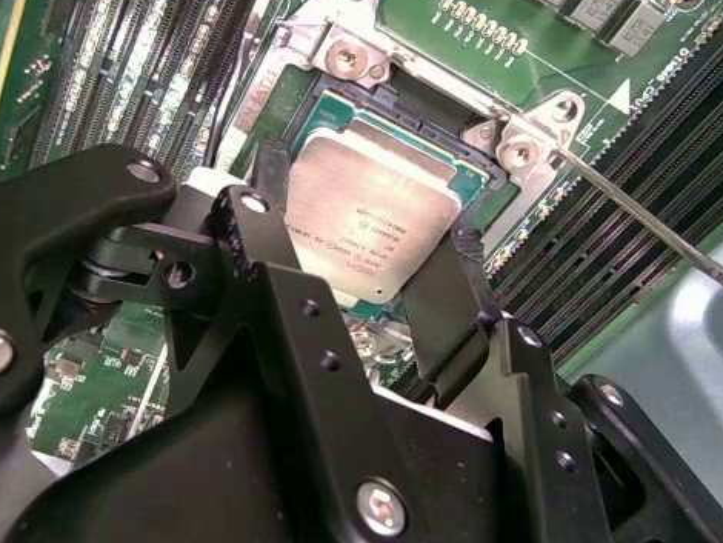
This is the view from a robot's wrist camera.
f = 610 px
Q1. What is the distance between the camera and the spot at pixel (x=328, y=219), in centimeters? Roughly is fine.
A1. 15 centimeters

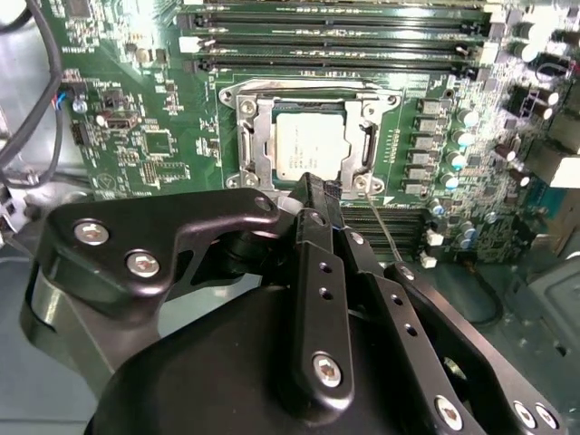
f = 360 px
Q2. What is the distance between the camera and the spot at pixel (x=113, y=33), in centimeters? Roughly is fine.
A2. 19 centimeters

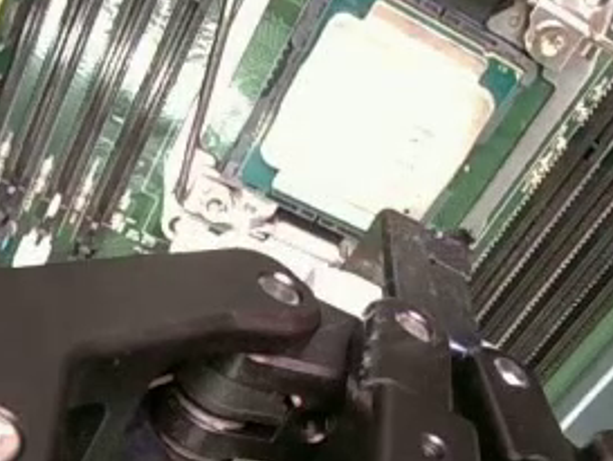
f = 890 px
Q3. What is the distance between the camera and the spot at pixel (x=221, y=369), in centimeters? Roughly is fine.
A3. 11 centimeters

